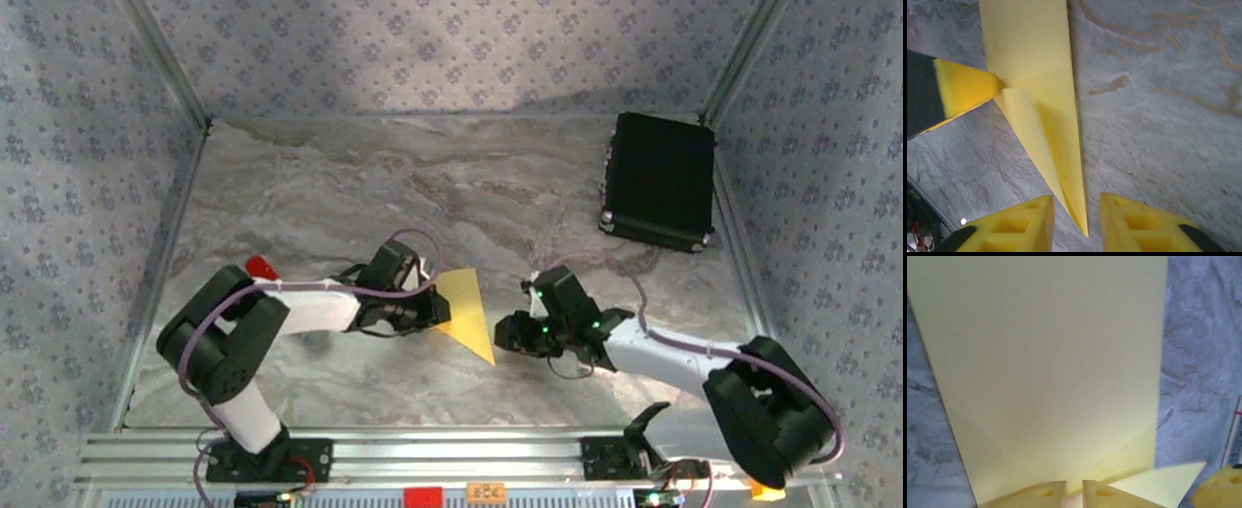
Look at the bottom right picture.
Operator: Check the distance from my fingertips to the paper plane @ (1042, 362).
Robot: About 0.050 m
